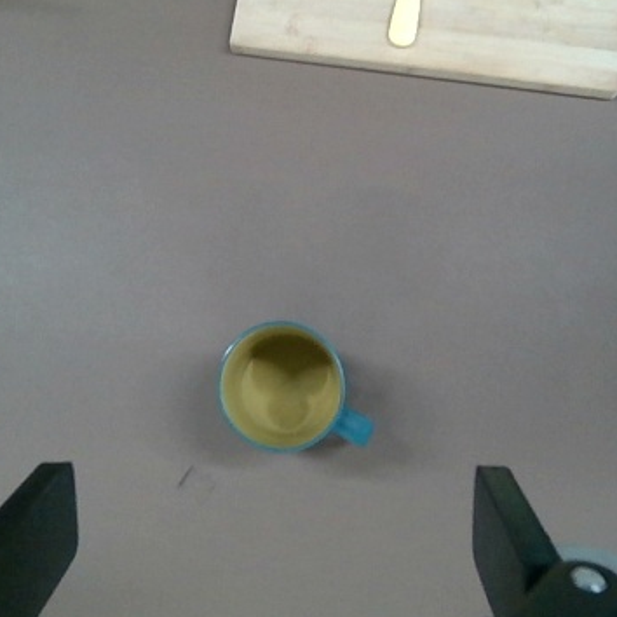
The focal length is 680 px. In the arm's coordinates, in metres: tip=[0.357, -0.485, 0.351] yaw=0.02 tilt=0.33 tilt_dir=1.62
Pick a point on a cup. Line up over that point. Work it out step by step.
Cup: pixel (283, 382)
Where the gripper would land: (312, 444)
Gap right in the image ≈ -0.019 m
Gap up in the image ≈ 0.045 m
Image right, in the arm's axes = (cos(yaw), sin(yaw)) = (cos(0.02), sin(0.02)) = (1.000, 0.020)
Image up, in the arm's axes = (-sin(yaw), cos(yaw)) = (-0.020, 1.000)
Move = gap right × image right + gap up × image up = -0.019 × (1.000, 0.020) + 0.045 × (-0.020, 1.000) = (-0.020, 0.045) m
Target = tip + move = (0.357, -0.485) + (-0.020, 0.045) = (0.337, -0.440) m
Length of the move = √((-0.020)² + 0.045²) = 0.049 m
Lined up before moving (within 0.02 m)? 0.049 ≥ 0.02, so no
